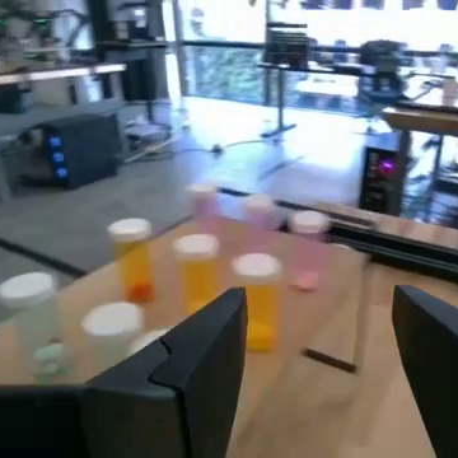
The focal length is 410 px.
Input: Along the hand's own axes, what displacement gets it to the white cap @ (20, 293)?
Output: Measured from the fingertips in the gripper's own frame, the white cap @ (20, 293) lies 15.1 centimeters left, 5.0 centimeters down and 9.9 centimeters forward.
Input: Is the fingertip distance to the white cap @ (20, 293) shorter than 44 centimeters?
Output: yes
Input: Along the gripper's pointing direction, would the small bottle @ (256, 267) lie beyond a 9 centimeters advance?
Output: yes
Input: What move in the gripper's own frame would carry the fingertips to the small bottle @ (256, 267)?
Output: Shift 2.6 centimeters left, 5.0 centimeters down and 13.1 centimeters forward.
